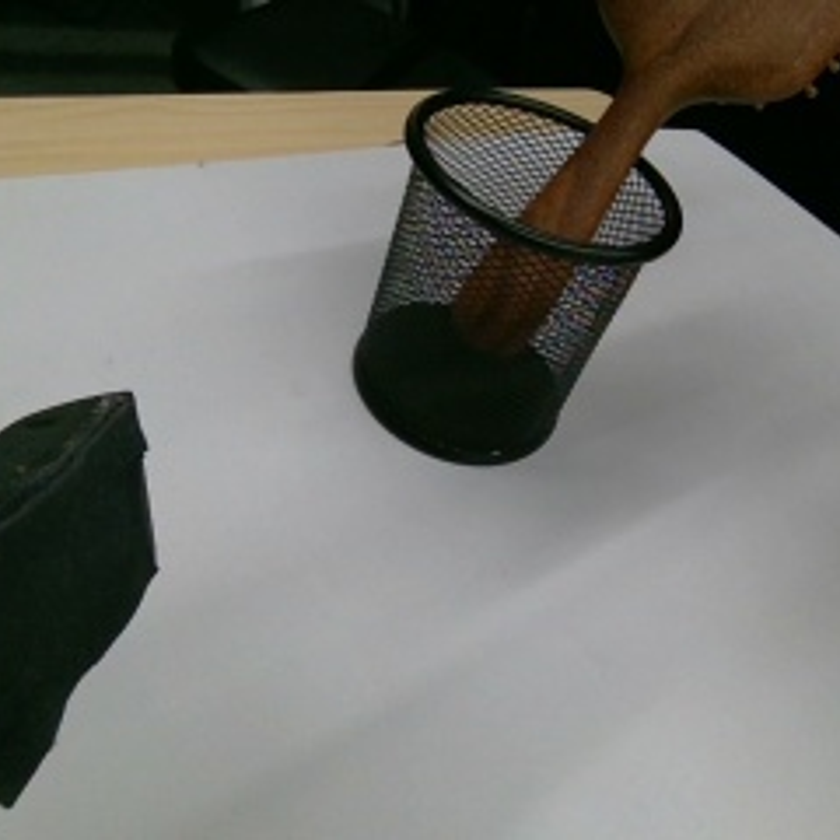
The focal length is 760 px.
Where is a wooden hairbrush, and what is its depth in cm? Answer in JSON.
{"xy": [708, 50], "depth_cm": 23.5}
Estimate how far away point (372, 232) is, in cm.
35.5
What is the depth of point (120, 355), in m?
0.26
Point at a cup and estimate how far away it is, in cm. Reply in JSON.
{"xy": [470, 400], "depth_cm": 25.7}
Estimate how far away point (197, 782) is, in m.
0.18
